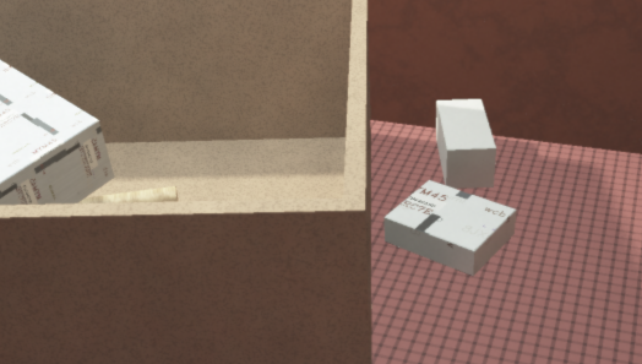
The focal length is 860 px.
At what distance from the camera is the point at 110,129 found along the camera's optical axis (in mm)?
913

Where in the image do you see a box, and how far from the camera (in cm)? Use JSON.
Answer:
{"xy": [464, 144], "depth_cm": 79.8}

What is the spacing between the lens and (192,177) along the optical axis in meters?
0.854

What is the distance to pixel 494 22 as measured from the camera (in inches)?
43.64

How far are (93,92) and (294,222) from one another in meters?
0.467

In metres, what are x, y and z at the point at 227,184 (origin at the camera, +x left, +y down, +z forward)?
(0.091, 0.003, 0.838)

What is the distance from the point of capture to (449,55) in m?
1.154

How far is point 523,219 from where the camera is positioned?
2.509 feet

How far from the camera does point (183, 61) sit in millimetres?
869

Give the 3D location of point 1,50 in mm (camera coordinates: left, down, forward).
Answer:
(318, -130, 872)

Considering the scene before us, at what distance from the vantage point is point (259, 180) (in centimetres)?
84.1

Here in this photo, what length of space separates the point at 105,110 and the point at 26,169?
268 millimetres

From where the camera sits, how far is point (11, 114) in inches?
26.97
